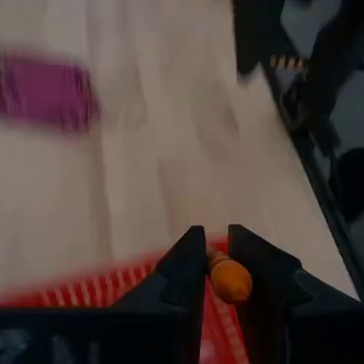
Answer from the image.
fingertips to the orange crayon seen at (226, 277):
3cm.
